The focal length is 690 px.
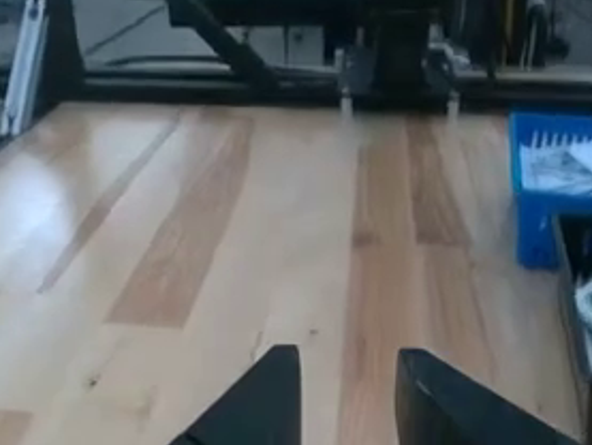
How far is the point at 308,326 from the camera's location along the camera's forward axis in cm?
37.4

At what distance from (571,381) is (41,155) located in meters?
0.468

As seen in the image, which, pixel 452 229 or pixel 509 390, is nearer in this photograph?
pixel 509 390

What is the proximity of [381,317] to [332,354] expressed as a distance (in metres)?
0.045

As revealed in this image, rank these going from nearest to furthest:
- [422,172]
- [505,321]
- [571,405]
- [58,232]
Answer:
[571,405], [505,321], [58,232], [422,172]

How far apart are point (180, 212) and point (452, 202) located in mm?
201

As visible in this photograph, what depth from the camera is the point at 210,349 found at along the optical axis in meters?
0.356

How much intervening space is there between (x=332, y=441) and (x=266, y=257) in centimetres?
16.7

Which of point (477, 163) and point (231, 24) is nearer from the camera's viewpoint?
point (477, 163)

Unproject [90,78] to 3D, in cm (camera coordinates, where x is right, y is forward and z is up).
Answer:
(-22.5, 76.5, 15.7)

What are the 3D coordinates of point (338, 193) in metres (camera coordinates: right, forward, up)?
(0.032, 0.534, 0.021)

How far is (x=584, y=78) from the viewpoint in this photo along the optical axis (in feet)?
2.601

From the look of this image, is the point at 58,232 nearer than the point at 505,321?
No

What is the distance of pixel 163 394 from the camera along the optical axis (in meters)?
0.324

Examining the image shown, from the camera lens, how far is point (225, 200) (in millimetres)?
521

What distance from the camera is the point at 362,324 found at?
1.236 ft

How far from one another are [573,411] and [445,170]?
290 millimetres

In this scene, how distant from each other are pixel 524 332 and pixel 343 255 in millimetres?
125

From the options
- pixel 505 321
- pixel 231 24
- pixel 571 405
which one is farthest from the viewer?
pixel 231 24

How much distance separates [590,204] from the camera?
1.308ft

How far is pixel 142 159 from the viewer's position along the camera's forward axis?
1.960 feet

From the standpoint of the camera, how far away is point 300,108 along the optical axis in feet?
2.395

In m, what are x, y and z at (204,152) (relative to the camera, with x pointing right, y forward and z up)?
(-0.080, 0.609, 0.060)
